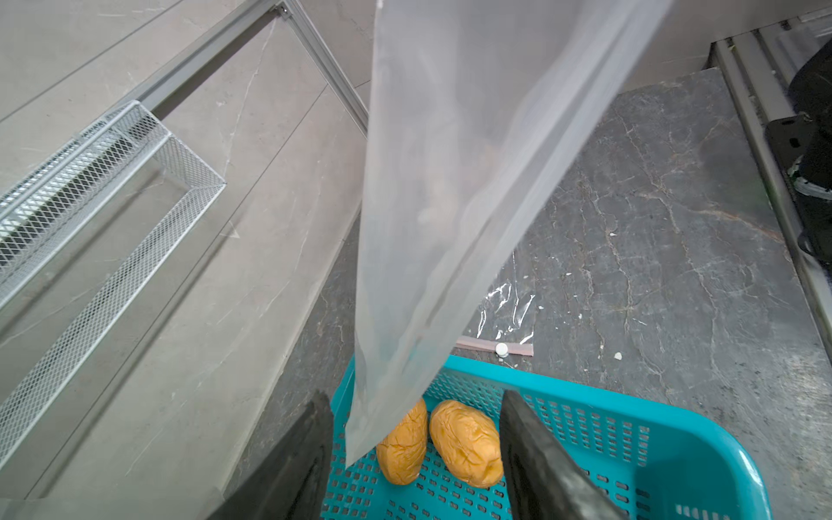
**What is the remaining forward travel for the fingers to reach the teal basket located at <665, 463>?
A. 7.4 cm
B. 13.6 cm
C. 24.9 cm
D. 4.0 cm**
A

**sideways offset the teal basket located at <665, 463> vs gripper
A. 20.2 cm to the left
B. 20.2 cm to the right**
B

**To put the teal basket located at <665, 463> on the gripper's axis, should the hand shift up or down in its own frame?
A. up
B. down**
B

